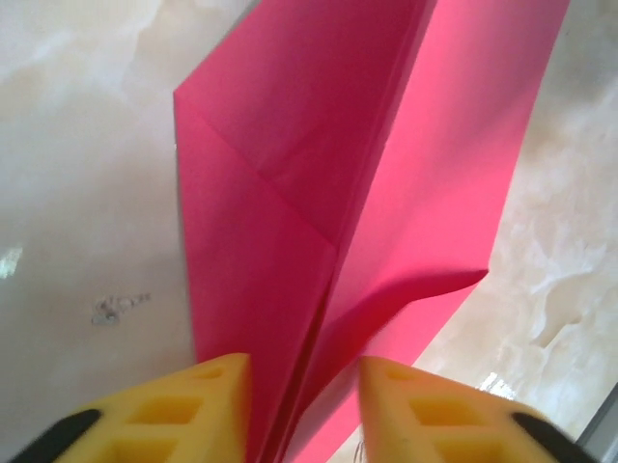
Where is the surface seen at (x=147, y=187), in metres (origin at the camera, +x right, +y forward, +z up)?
(-0.036, 0.087, 0.011)

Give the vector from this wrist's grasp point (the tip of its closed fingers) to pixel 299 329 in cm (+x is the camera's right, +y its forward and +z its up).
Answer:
(-0.1, -1.3, 1.4)

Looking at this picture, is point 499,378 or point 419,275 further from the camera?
point 499,378

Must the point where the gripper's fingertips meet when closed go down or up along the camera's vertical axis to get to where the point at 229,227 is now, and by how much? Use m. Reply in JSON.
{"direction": "up", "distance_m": 0.036}

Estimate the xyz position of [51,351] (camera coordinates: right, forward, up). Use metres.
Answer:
(-0.055, 0.082, -0.026)

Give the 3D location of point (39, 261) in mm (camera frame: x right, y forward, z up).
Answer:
(-56, 79, -6)

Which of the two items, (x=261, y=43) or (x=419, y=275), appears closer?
(x=261, y=43)

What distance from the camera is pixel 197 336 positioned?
3.72 inches

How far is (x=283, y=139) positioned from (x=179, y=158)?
25mm

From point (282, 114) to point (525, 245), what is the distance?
122 mm

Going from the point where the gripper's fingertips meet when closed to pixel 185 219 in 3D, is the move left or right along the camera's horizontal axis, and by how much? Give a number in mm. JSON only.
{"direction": "left", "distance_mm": 28}

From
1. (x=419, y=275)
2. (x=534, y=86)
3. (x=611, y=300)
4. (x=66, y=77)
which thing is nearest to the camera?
(x=66, y=77)

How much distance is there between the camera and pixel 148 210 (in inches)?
3.46

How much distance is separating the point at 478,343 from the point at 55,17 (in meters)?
0.16

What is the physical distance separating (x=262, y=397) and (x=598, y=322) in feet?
0.61

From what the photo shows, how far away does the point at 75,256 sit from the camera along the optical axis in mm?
82

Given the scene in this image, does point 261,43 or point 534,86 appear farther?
point 534,86

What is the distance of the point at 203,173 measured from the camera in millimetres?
88

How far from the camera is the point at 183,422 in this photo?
2.80 inches

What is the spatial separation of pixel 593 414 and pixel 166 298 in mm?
227

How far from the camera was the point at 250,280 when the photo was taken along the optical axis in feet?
0.28

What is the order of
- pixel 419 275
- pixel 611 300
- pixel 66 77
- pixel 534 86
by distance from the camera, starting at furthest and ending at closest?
pixel 611 300
pixel 534 86
pixel 419 275
pixel 66 77

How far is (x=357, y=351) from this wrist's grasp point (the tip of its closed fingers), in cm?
1.4

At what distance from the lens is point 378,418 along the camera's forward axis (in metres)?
0.07

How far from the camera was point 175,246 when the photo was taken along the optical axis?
9.2cm

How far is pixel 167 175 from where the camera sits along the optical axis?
0.09 m
